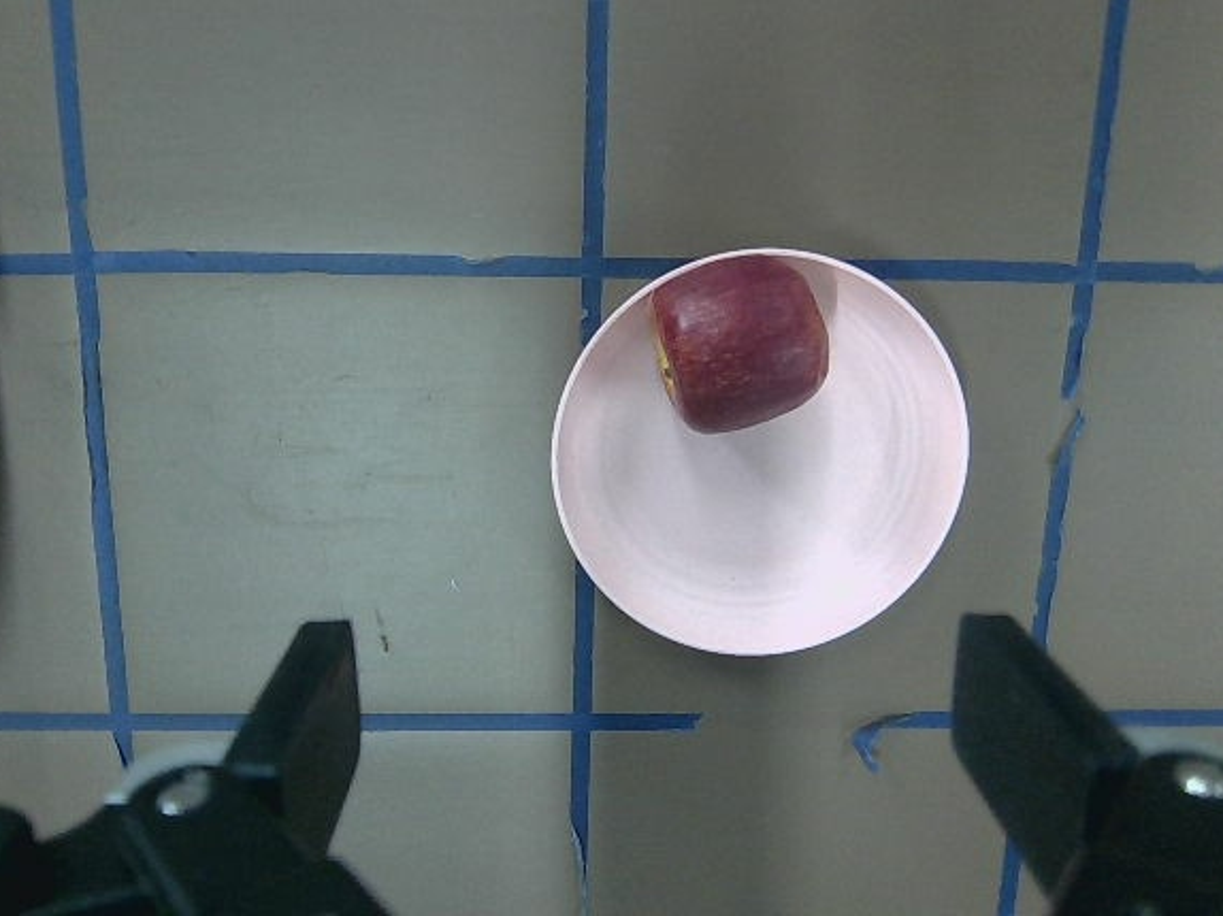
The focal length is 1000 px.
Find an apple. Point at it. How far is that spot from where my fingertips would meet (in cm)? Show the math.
Where the fingertips would meet: pixel (654, 642), depth ≈ 15.9 cm
Apple: pixel (742, 339), depth ≈ 40.2 cm
Ahead = object depth − fingertip depth = 40.2 − 15.9 = 24.3 cm
Right of the fingertips ≈ 5.3 cm
Down from the fingertips ≈ -6.3 cm
Straight-line distance = √(ahead² + right² + down²) = √(24.3² + 5.3² + (-6.3)²) = 25.7 cm
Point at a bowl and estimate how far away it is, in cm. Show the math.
Pixel: (757, 542)
Opposite edges: (552, 452), (968, 452)
Apparent size = 968 − 552 = 416 px
True size ≈ 19.7 cm
Depth = focal length × true size ÷ apparent size = 1000 × 19.7 ÷ 416 = 47.4 cm
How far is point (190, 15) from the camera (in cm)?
44.9
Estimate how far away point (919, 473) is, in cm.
48.5
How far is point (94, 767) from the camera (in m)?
0.523
